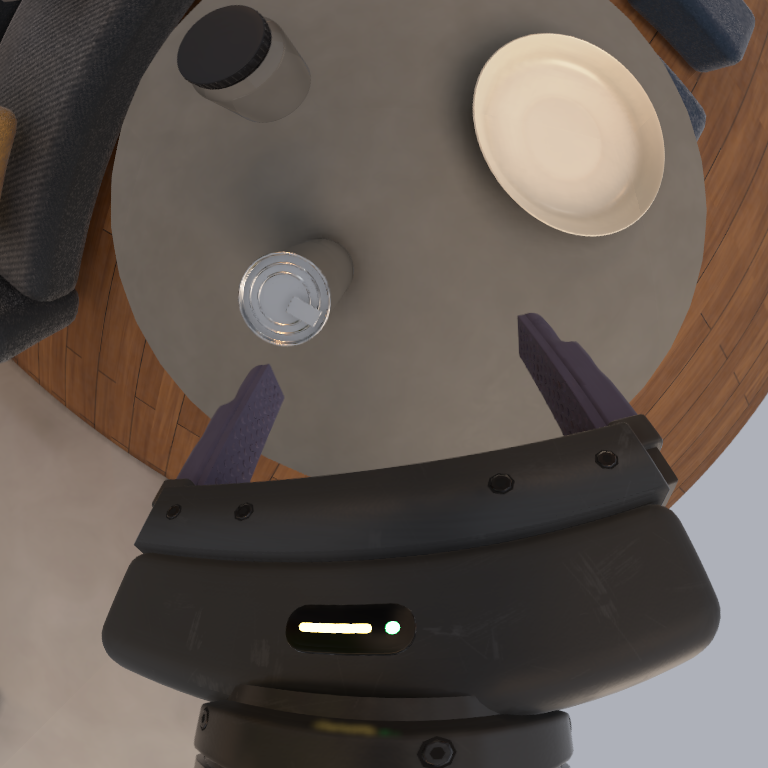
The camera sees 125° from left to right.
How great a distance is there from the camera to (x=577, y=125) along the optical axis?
266 mm

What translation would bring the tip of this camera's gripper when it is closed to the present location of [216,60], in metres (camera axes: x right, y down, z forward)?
(-0.129, -0.230, 0.009)

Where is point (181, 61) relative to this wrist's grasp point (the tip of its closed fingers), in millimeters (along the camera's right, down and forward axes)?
(-161, -239, 5)

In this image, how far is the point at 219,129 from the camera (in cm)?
28.8

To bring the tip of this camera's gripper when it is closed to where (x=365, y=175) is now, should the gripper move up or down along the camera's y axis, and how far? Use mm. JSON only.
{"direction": "up", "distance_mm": 203}

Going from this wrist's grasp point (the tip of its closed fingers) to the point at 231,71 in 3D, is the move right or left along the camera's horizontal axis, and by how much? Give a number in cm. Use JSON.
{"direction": "left", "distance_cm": 11.5}

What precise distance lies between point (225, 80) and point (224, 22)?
5.7 centimetres

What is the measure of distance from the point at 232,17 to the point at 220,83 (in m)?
0.062

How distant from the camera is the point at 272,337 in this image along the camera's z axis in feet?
0.850

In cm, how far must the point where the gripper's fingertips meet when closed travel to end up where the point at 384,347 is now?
25.5

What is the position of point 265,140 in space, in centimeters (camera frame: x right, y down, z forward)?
(-12.6, -26.0, 29.8)

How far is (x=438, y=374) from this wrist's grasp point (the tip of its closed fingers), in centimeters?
27.3

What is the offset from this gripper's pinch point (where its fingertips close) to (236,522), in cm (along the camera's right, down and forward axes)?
(-3.4, 3.9, -9.0)

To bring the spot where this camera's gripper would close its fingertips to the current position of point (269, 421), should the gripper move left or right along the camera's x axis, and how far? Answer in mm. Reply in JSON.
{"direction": "left", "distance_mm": 53}

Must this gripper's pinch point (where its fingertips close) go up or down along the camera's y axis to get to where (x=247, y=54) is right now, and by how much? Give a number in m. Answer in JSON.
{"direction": "up", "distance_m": 0.227}

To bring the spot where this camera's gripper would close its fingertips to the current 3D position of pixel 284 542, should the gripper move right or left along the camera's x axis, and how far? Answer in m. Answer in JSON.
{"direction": "left", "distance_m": 0.022}

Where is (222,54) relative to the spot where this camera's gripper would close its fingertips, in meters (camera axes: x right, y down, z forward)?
(-0.124, -0.233, 0.006)

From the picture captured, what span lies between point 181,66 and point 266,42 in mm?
70

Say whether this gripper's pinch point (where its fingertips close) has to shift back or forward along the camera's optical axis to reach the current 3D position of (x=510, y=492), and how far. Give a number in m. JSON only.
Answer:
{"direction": "back", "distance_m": 0.097}

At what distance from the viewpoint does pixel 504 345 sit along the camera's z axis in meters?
0.398
